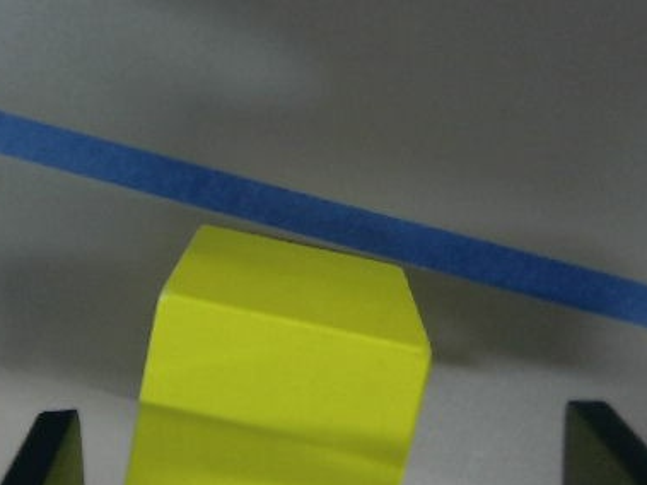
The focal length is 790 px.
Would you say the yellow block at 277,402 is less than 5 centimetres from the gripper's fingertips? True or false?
True.
